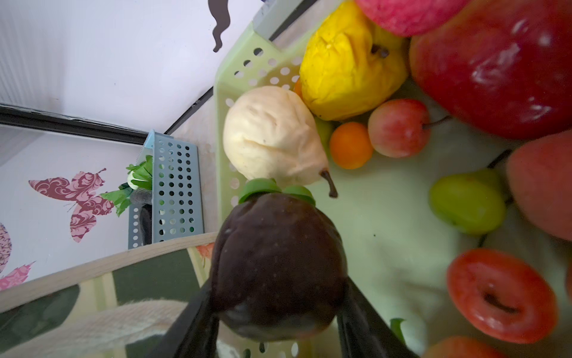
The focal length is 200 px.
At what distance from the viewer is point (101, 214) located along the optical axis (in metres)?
0.57

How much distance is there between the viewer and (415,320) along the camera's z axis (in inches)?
4.97

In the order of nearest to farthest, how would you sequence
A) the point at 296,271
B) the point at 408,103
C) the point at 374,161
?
the point at 296,271 < the point at 408,103 < the point at 374,161

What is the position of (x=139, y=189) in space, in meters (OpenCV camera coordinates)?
(-0.273, 0.035, 0.397)

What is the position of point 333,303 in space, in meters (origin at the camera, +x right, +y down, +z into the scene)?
(0.021, 0.047, 0.076)

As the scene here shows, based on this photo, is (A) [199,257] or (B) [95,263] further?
(A) [199,257]

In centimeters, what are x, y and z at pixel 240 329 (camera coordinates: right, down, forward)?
(-1.3, 5.4, 7.2)

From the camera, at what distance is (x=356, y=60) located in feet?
0.37

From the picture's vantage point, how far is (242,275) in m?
0.07

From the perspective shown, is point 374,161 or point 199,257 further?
point 199,257

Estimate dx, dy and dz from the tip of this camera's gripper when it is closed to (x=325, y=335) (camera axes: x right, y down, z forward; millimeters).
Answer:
(41, 77, 71)

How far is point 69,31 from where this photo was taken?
301 mm

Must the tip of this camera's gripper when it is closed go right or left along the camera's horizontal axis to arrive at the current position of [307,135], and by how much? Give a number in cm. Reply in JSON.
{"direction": "right", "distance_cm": 2.0}

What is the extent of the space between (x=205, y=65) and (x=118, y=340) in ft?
1.26

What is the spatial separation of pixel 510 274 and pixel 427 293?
0.165 feet

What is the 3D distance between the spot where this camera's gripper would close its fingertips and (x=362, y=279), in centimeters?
8.7

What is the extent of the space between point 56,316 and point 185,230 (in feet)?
0.69

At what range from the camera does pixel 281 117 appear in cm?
12.7

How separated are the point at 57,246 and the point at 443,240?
0.77 meters

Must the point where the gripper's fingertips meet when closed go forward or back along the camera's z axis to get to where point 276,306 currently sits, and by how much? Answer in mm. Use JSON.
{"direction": "back", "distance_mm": 24}

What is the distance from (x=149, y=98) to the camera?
47.1 cm

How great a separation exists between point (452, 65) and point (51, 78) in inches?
24.15

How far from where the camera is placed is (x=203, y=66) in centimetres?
37.5

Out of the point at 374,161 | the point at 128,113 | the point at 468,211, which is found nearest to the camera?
the point at 468,211

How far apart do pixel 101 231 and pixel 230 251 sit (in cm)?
69.4

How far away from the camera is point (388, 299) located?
0.449 ft

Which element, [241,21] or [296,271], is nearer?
[296,271]
